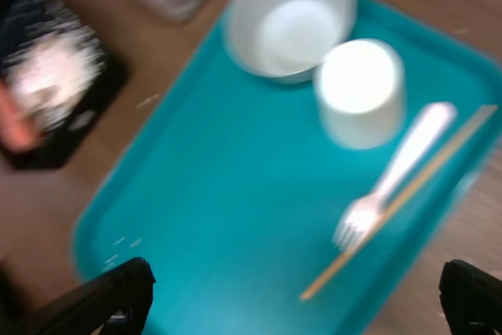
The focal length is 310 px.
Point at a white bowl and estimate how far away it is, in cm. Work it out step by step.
Pixel: (290, 35)
Edge pixels: (225, 37), (345, 37)
Size in the image = 345 − 225 = 120 px
True size ≈ 11.5 cm
Depth = focal length × true size / size in the image = 310 × 11.5 / 120 = 29.7 cm
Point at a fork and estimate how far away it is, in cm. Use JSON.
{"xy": [394, 173], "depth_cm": 27.5}
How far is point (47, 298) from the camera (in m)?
0.36
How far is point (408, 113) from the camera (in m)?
0.29
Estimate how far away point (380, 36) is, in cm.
30.4
